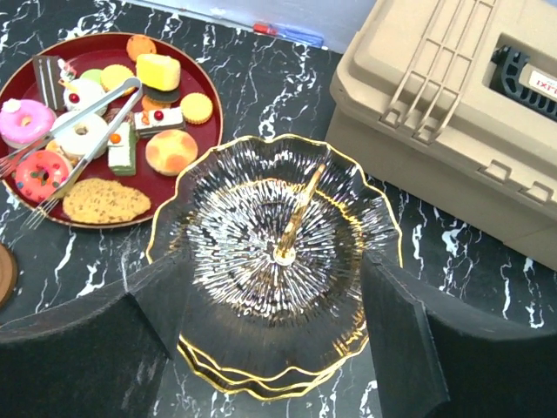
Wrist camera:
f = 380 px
From this photo, how wide is the orange-red sprinkled donut? Reply in plain English. The true width of the orange-red sprinkled donut is 6.6cm.
